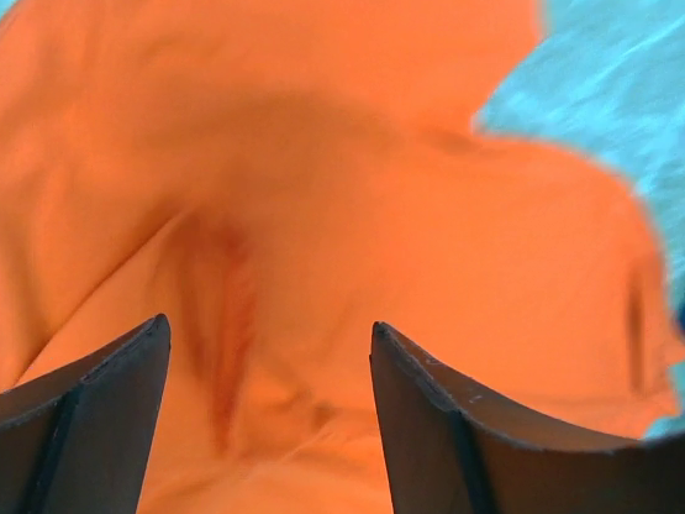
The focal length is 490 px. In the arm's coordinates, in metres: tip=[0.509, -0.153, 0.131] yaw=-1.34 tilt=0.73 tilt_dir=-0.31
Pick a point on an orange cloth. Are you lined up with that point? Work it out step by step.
Orange cloth: at (242, 156)
Going straight down, the gripper lands at: (188, 254)
Offset right in the picture ≈ 0.030 m
Offset up in the picture ≈ 0.048 m
Picture right, in the arm's axes = (cos(yaw), sin(yaw)) = (cos(-1.34), sin(-1.34)) = (0.229, -0.973)
Picture up, in the arm's axes = (-sin(yaw), cos(yaw)) = (0.973, 0.229)
Move = offset right × picture right + offset up × picture up = 0.030 × (0.229, -0.973) + 0.048 × (0.973, 0.229) = (0.054, -0.018) m
Target = tip + move = (0.509, -0.153) + (0.054, -0.018) = (0.563, -0.171) m
Length of the move = √(0.054² + (-0.018)²) = 0.057 m
Lined up (within 0.02 m)? 0.057 ≥ 0.02, so no
